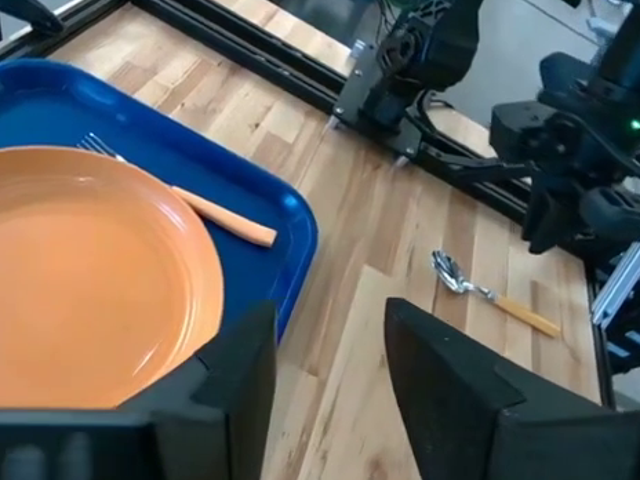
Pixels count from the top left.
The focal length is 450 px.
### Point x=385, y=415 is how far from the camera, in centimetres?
40.5 centimetres

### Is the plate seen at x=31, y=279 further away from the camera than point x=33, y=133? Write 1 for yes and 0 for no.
0

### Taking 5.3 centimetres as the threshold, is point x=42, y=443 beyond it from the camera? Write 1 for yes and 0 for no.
0

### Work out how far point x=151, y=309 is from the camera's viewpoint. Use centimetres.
36.0 centimetres

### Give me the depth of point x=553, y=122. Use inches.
13.5 inches

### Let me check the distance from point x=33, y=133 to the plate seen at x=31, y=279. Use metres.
0.163 metres

